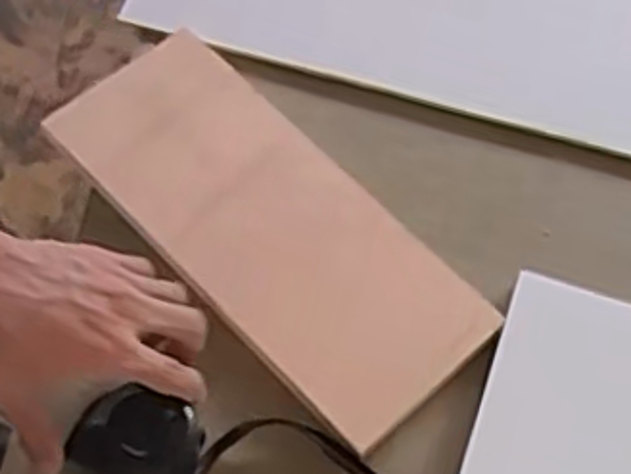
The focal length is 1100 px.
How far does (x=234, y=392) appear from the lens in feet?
2.118

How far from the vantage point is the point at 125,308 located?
574 millimetres

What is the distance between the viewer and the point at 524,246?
2.357 feet

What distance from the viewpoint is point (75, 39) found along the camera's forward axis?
1750 mm

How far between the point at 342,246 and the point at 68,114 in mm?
201

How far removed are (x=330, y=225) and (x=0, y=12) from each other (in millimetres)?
1232

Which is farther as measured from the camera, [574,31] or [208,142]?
[574,31]

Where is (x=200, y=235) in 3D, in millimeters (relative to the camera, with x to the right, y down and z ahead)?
(-72, -1, 688)

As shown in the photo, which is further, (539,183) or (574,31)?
(574,31)

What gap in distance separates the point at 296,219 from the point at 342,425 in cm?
13.5

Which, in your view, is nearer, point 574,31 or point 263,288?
point 263,288

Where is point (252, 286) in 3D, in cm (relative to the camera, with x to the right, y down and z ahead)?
(-3.9, 3.1, 67.6)

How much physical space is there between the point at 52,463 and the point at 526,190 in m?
0.352

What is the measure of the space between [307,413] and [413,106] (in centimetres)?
24.3

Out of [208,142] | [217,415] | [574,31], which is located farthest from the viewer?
[574,31]

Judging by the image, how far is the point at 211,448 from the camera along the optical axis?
63.1cm

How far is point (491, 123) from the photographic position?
2.499 feet

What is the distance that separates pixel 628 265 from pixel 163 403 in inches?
12.58

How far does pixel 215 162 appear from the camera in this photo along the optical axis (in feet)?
2.341

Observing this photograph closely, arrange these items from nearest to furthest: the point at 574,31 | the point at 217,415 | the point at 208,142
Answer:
the point at 217,415 → the point at 208,142 → the point at 574,31

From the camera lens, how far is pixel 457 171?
739 millimetres

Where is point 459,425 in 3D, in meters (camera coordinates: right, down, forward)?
(0.085, 0.111, 0.648)

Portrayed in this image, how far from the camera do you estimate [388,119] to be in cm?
76.5
